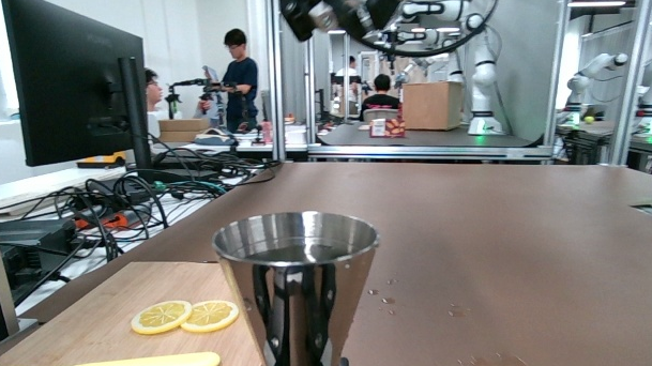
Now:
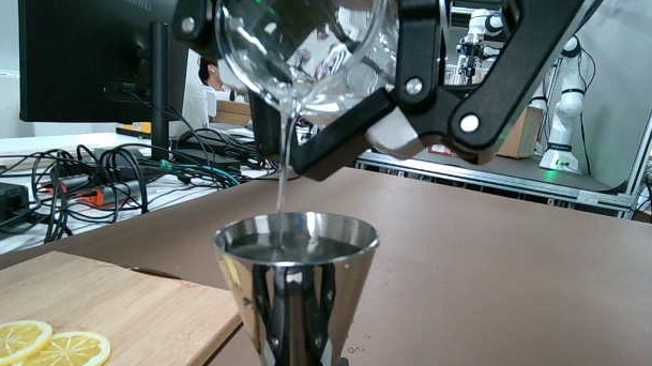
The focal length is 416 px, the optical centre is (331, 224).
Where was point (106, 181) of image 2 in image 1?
[123, 206]
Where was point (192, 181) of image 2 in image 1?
[185, 196]
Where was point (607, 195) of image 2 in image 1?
[530, 148]
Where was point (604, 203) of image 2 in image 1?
[528, 156]
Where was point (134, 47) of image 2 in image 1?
[105, 83]
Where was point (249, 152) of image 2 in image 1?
[223, 163]
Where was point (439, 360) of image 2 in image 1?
[449, 278]
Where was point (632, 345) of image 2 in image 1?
[571, 246]
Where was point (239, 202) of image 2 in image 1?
[236, 207]
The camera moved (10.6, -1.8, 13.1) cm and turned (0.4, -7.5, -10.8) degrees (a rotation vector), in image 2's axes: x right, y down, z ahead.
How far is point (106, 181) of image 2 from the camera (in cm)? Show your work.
Same point in image 1: (123, 206)
Lens distortion: small
Without the rotation = (123, 206) rotated by (-0.4, 7.5, 10.8) degrees = (193, 178)
Parallax in x = 193 - 106 = 87 px
Pixels from centre = 193 - 331 = -138 px
Depth = (focal length * move right - pixels from centre * move ahead) / parallax = (416 * 10.6 - (-138) * 13.1) / 87 = (4409.6 - (-1807.8)) / 87 = 6217.4 / 87 = 71.5 cm
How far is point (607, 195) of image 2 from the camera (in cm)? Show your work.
Same point in image 1: (530, 148)
Lens distortion: small
Without the rotation = (530, 148) rotated by (-0.4, 7.5, 10.8) degrees = (613, 192)
Parallax in x = 613 - 607 = 6 px, too small to triangulate
Estimated depth ≈ 173.4 cm
